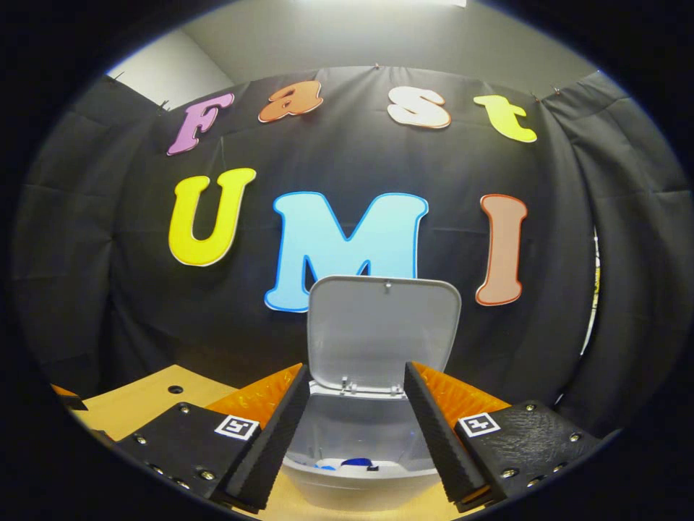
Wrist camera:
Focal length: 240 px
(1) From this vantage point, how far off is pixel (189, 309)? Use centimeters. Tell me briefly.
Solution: Roughly 53.5 centimetres.
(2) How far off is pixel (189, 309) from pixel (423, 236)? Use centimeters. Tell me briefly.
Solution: About 65.3 centimetres apart.
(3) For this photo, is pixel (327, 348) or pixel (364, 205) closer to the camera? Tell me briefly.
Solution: Pixel (327, 348) is nearer the lens.
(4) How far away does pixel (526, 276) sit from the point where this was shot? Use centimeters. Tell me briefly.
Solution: Roughly 45.1 centimetres.
